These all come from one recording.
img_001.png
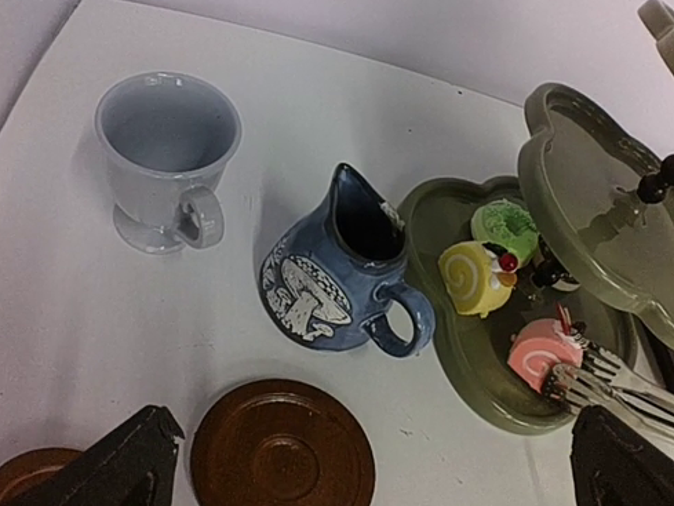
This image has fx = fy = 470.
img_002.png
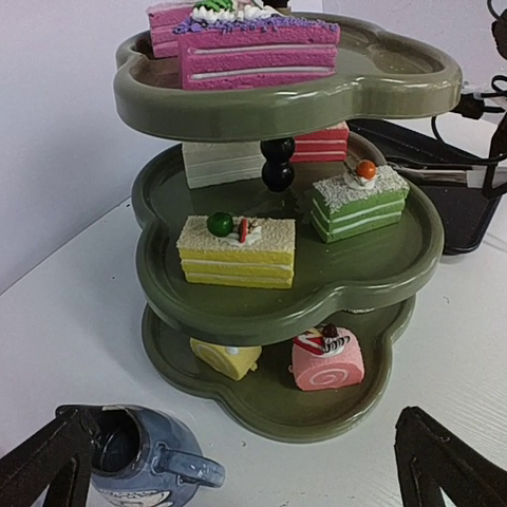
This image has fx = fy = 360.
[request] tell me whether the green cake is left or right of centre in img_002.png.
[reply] right
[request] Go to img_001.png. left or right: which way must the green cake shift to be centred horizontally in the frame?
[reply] left
